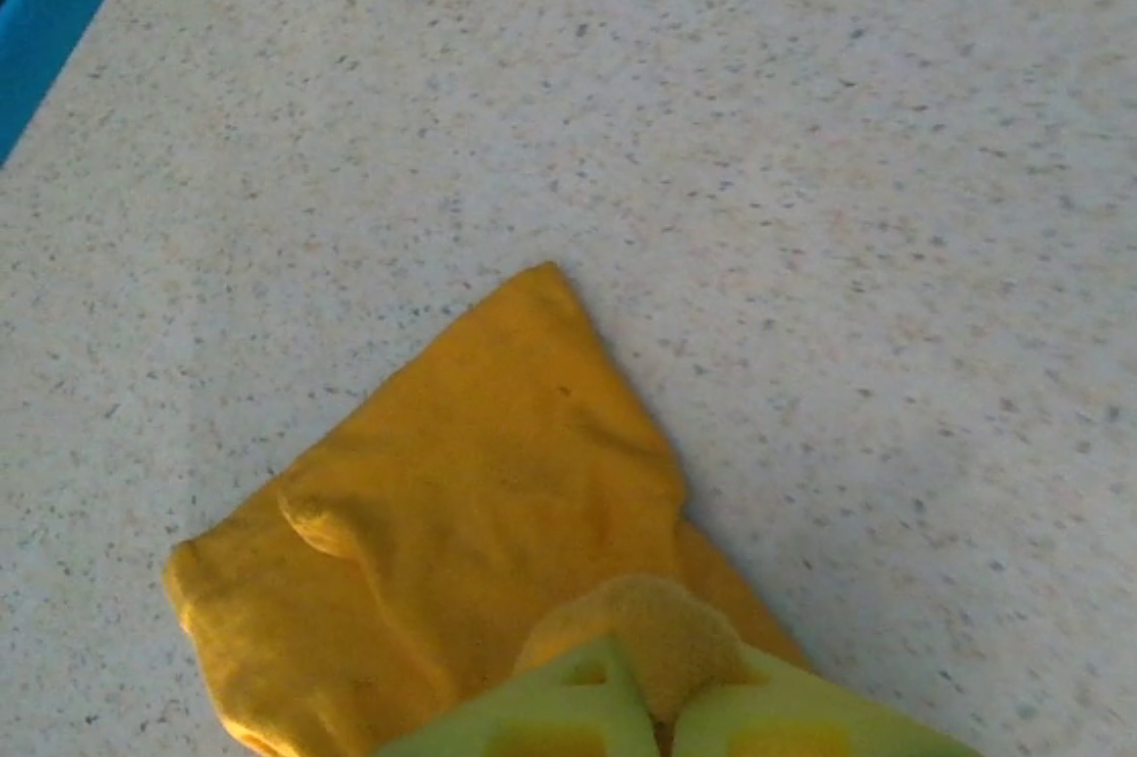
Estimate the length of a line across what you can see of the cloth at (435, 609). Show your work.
True size ≈ 17.1 cm
Opposite edges: (236, 736), (674, 459)
Size in pixels = √((674 − 236)² + (736 − 459)²) = 518 px
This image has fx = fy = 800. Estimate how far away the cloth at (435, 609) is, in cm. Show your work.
Depth = focal length × true size ÷ size in pixels = 800 × 17.1 ÷ 518 = 26.4 cm
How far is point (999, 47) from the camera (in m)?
0.24
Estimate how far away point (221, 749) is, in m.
0.28
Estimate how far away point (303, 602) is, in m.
0.27
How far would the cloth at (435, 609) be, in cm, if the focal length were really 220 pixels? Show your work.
Depth = focal length × true size ÷ size in pixels = 220 × 17.1 ÷ 518 = 7.3 cm
